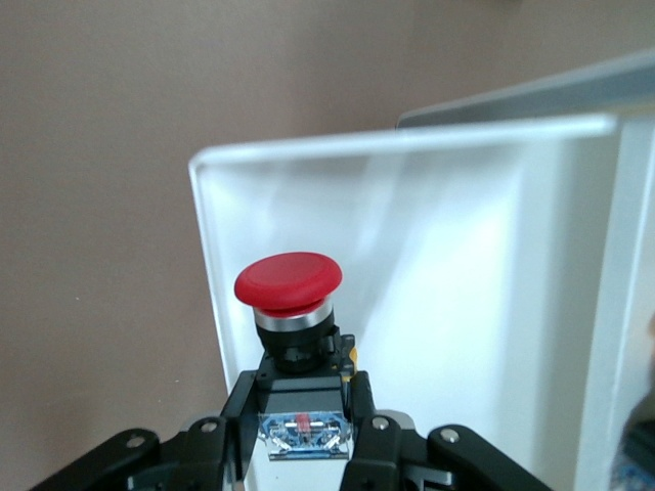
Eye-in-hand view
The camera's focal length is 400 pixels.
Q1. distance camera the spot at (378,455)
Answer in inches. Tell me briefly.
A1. Looks like 3.8 inches.

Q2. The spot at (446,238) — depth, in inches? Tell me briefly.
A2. Roughly 6.7 inches from the viewpoint.

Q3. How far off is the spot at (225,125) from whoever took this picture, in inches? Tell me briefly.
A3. The depth is 11.8 inches.

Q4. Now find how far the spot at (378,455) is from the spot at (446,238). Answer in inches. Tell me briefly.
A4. It's about 3.9 inches.

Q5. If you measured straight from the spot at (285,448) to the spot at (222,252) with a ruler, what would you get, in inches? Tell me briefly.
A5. I get 3.3 inches.

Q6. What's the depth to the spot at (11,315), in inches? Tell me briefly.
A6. The depth is 12.0 inches.

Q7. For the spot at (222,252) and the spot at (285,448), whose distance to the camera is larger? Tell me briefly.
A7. It's the spot at (222,252).

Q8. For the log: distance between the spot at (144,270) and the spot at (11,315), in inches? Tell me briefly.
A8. Around 4.2 inches, point to point.

